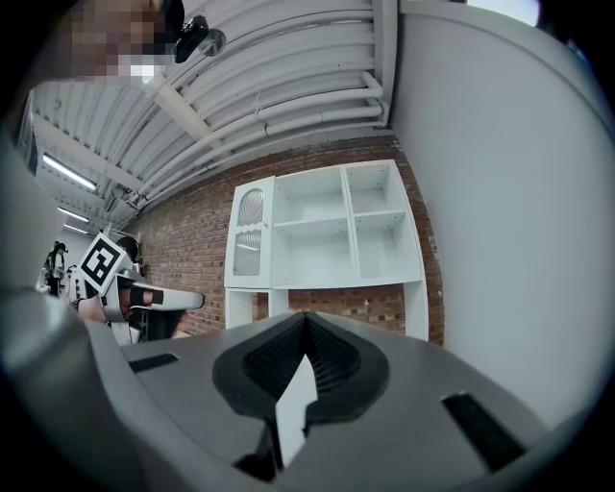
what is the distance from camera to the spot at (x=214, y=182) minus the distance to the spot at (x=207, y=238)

About 19.3 cm.

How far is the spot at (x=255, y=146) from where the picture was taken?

About 119.4 cm.

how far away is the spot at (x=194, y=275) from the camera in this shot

About 119.2 cm.

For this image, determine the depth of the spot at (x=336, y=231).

About 83.4 cm.

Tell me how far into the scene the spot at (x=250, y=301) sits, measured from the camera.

About 87.1 cm.

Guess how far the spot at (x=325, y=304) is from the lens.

About 87.9 cm.

